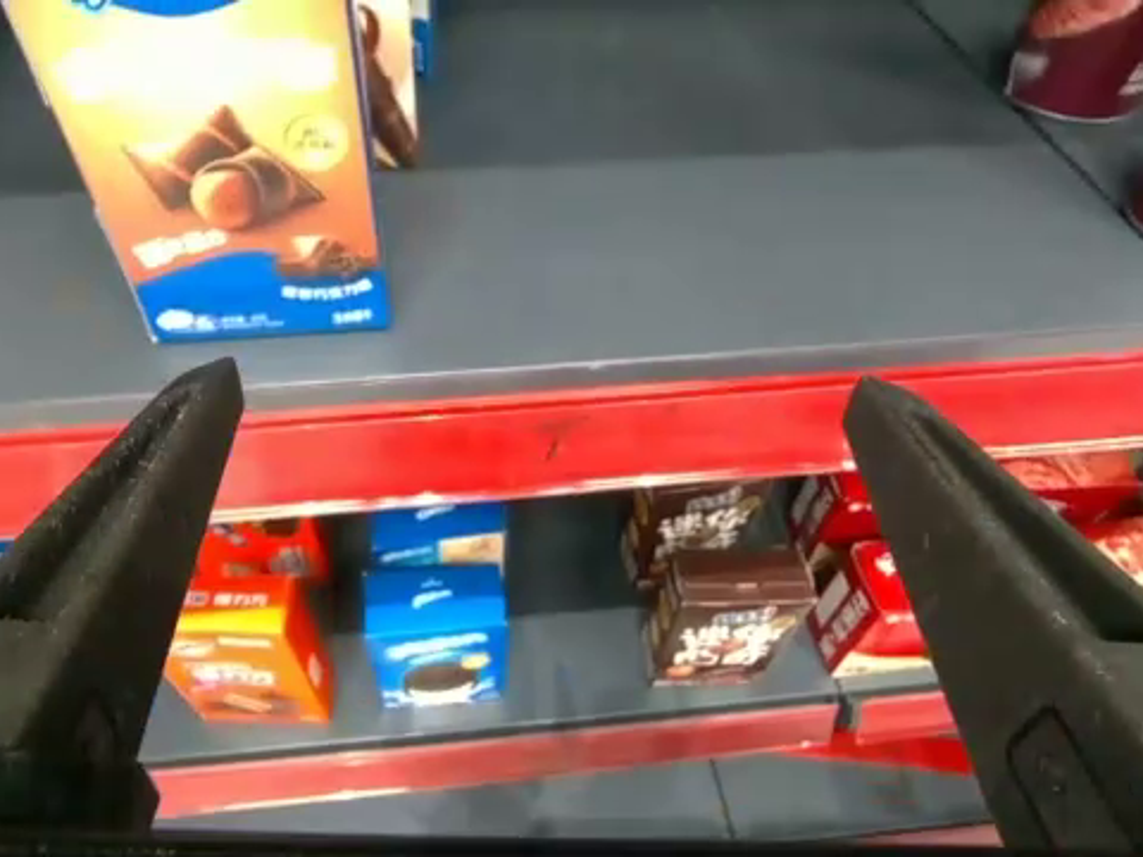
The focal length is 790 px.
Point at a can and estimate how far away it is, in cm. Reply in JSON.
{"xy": [1096, 46], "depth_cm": 35.9}
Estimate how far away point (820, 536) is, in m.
0.65
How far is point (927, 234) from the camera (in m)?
0.33
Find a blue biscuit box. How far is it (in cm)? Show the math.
Pixel: (436, 608)
Edges: (367, 636), (506, 636)
Size in the image = 506 - 367 = 139 px
Physical size ~ 9.7 cm
Depth = focal length * physical size / size in the image = 790 * 9.7 / 139 = 55.1 cm
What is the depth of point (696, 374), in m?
0.29
